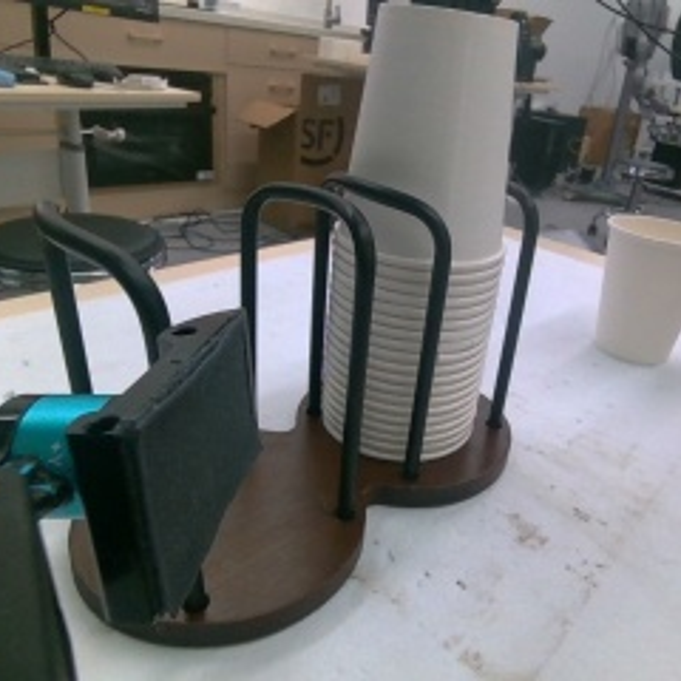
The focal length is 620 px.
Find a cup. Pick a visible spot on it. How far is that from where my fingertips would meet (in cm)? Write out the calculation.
Where the fingertips would meet: at (478, 381), depth ~ 11.4 cm
Cup: at (662, 253), depth ~ 39.3 cm
Ahead = object depth - fingertip depth = 39.3 - 11.4 = 27.9 cm
Right of the fingertips ~ 14.1 cm
Down from the fingertips ~ -6.3 cm
Total distance = sqrt(ahead**2 + right**2 + down**2) = sqrt(27.9**2 + 14.1**2 + (-6.3)**2) = 31.9 cm
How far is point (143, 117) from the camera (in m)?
2.517
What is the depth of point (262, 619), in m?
0.199
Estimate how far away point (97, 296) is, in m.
0.424
